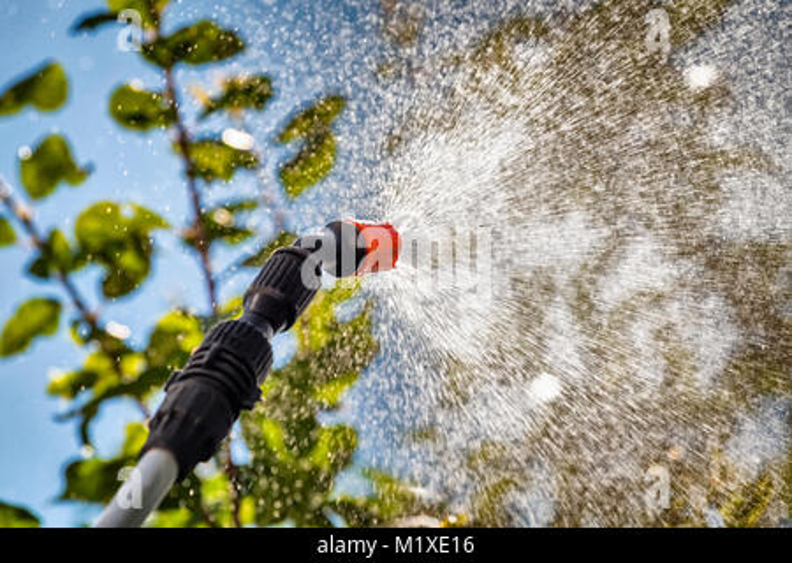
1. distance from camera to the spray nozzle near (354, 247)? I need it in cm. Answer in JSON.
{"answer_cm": 35.4}
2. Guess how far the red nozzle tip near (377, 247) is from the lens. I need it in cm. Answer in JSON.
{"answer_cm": 37.6}
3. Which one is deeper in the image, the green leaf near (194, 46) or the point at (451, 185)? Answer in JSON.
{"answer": "point at (451, 185)"}
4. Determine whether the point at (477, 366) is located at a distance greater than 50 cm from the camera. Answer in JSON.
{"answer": true}
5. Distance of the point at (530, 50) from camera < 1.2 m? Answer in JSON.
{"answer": true}
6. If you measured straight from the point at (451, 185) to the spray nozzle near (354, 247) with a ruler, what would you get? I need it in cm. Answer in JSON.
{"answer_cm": 29.1}
